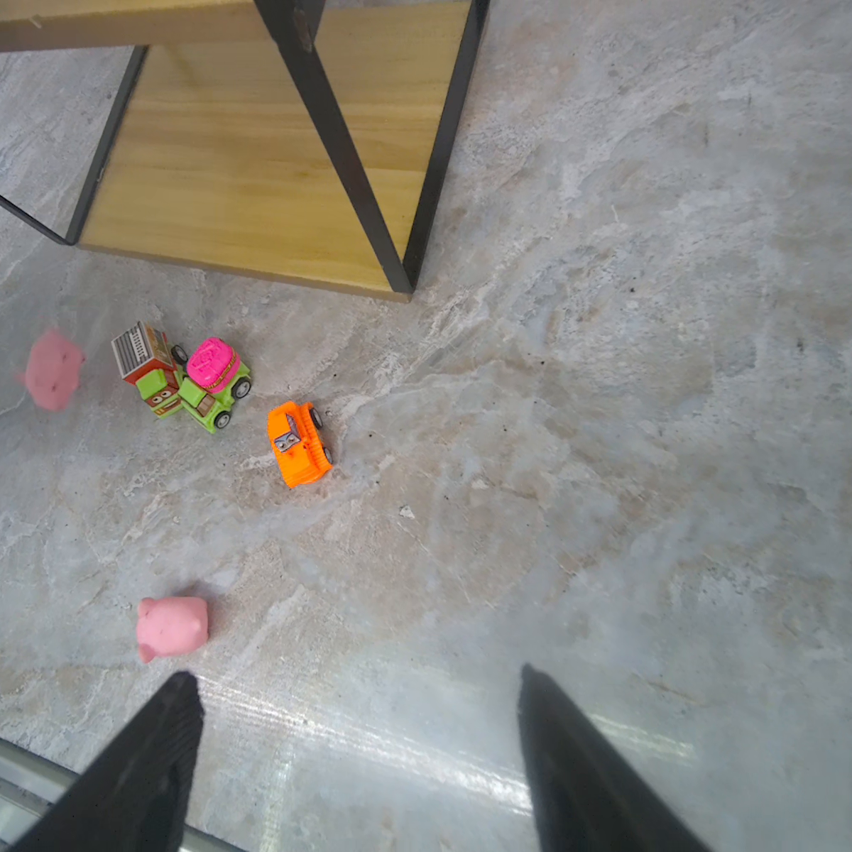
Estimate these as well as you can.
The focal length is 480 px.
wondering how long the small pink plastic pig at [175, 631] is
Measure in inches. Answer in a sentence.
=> The longest measurement of the small pink plastic pig at [175, 631] is around 1.7 inches.
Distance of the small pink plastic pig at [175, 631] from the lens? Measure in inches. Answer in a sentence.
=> In this image, the depth of the small pink plastic pig at [175, 631] is roughly 10.6 inches.
